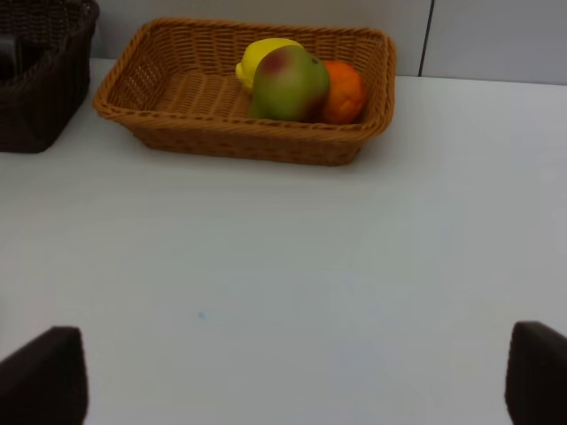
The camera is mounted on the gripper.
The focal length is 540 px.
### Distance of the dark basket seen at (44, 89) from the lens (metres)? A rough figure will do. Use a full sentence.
Looking through the camera, the dark basket seen at (44, 89) is about 0.56 metres away.

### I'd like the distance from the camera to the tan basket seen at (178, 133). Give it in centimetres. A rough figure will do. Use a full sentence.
The camera is separated from the tan basket seen at (178, 133) by 55 centimetres.

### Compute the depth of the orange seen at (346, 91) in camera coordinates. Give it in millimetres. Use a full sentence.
Seen from the camera, the orange seen at (346, 91) lies at a depth of 564 millimetres.

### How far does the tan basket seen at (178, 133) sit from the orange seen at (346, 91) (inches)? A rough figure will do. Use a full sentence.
Measured point to point, the orange seen at (346, 91) and the tan basket seen at (178, 133) are 7 inches apart.

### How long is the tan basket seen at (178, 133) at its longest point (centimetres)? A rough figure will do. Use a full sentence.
The length of the tan basket seen at (178, 133) is about 30 centimetres.

